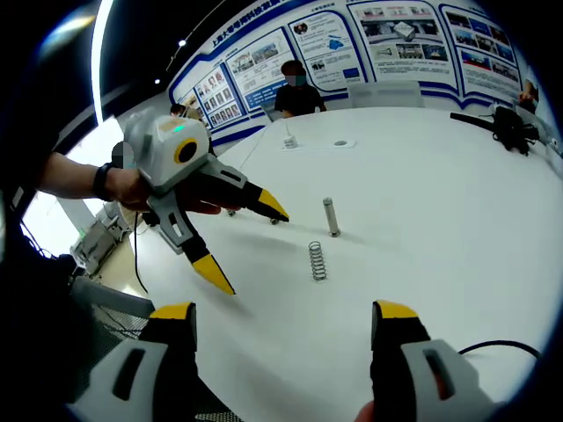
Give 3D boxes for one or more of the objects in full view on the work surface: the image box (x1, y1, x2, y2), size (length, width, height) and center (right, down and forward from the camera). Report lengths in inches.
small metal part: [323, 198, 341, 237]; [0.5, 0.3, 2.2]; [2.6, 0.4, 9.2] in

